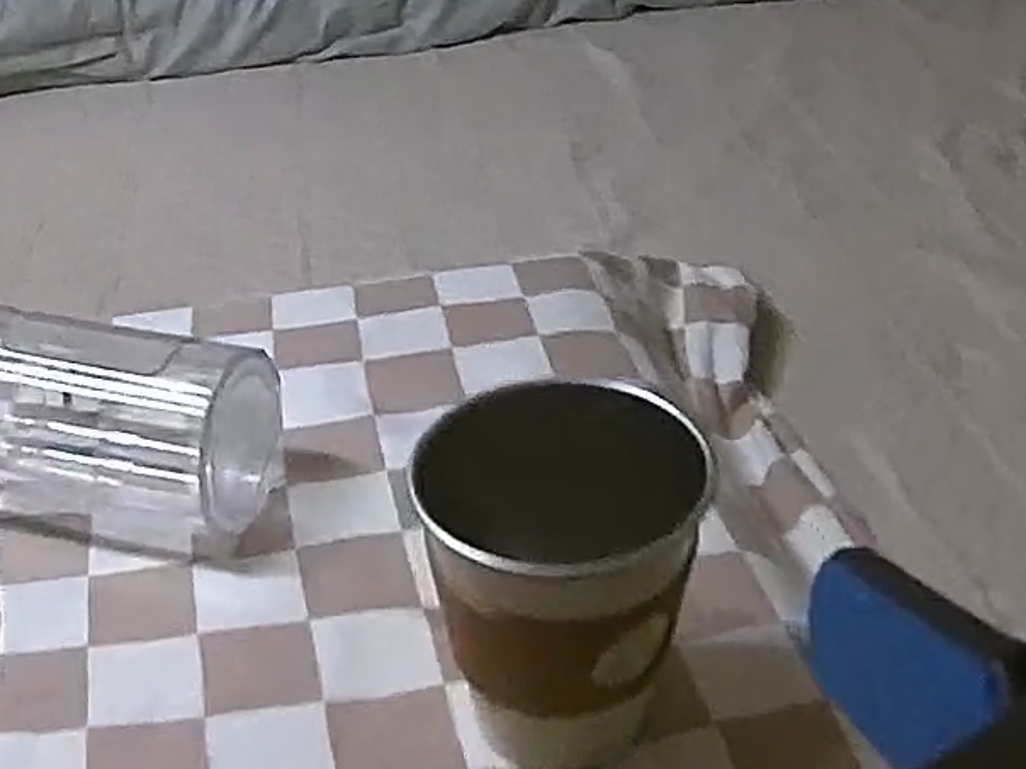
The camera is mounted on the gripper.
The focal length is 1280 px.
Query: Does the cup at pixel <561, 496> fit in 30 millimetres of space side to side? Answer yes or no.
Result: no
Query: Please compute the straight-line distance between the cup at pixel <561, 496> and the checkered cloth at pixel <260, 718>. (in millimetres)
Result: 138
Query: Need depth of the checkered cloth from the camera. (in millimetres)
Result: 396
